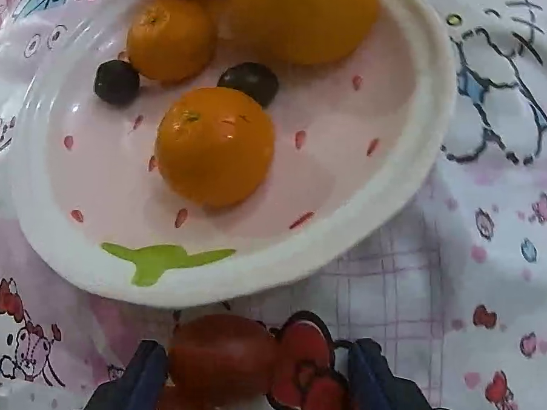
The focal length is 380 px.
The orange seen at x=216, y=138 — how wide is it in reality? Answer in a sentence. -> A gripper closing on the orange seen at x=216, y=138 needs an opening of about 4.0 cm.
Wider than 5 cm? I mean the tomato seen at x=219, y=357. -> no
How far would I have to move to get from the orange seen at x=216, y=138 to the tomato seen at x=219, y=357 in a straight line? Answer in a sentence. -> A string stretched from the orange seen at x=216, y=138 to the tomato seen at x=219, y=357 would measure 7.0 cm.
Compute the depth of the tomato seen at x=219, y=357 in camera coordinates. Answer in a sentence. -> The estimated depth of the tomato seen at x=219, y=357 from the camera is 11.7 cm.
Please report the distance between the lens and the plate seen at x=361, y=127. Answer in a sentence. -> The camera is separated from the plate seen at x=361, y=127 by 13.3 cm.
